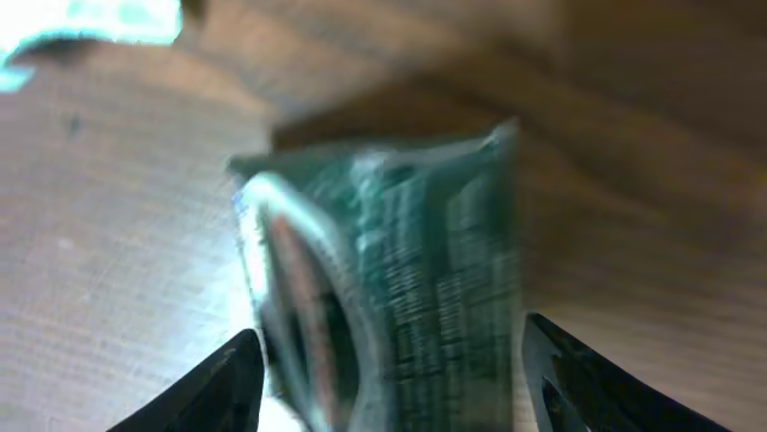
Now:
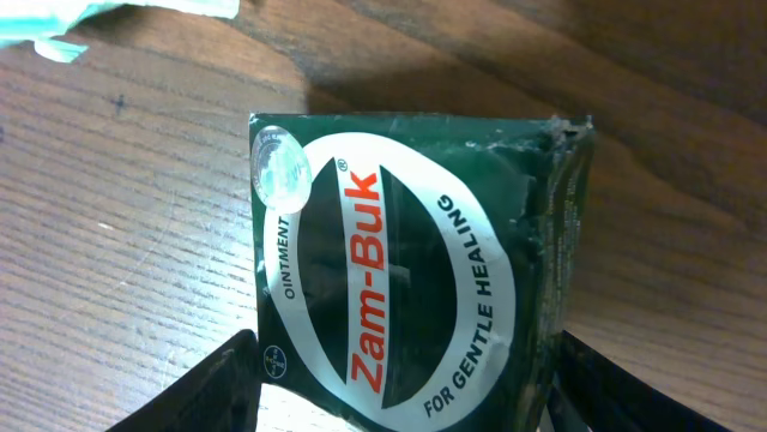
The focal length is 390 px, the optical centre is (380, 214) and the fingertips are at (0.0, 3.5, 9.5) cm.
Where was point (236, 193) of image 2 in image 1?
[194, 207]
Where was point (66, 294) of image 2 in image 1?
[30, 311]
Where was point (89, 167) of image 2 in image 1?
[47, 186]
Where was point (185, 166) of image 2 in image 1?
[141, 182]
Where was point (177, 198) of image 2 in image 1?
[136, 213]
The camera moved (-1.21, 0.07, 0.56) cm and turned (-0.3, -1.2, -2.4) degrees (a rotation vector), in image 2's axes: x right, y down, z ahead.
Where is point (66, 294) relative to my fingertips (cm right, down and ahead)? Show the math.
Match in image 1: (30, 311)
Lens distortion: small
With the camera's turn undone = (30, 311) rotated by (0.3, 1.2, 2.4) degrees = (41, 293)
Shift in x = 41 - 66 = -25 px
Pixels from centre = 41 - 380 = -339 px
Depth = (focal length · move right - pixels from centre · move ahead) / shift = (390 · (-1.21) - (-339) · 0.56) / (-25) = (-471.9 - (-189.84)) / (-25) = -282.06 / (-25) = 11.3 cm
Right of the camera = (x - centre x) · depth / focal length = (66 - 380) · 11.3 / 390 = -9.1 cm
Down from the camera = (y - centre y) · depth / focal length = (294 - 214) · 11.3 / 390 = 2.3 cm
From the fingertips = (right, down, depth) - fingertips = (-9.1, 2.3, 11.3) - (0.0, 3.5, 9.5) = (-9.1, -1.2, 1.8) cm
Would closing now pinch that exact spot? no
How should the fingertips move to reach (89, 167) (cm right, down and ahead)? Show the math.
Match in image 1: (47, 186)
Lens distortion: small
With the camera's turn undone = (47, 186) rotated by (0.3, 1.2, 2.4) degrees = (62, 171)
Shift in x = 62 - 89 = -27 px
Pixels from centre = 62 - 380 = -318 px
Depth = (focal length · move right - pixels from centre · move ahead) / shift = (390 · (-1.21) - (-318) · 0.56) / (-27) = (-471.9 - (-178.08)) / (-27) = -293.82 / (-27) = 10.9 cm
Right of the camera = (x - centre x) · depth / focal length = (89 - 380) · 10.9 / 390 = -8.1 cm
Down from the camera = (y - centre y) · depth / focal length = (167 - 214) · 10.9 / 390 = -1.3 cm
From the fingertips = (right, down, depth) - fingertips = (-8.1, -1.3, 10.9) - (0.0, 3.5, 9.5) = (-8.1, -4.8, 1.4) cm
Would closing now pinch that exact spot? no
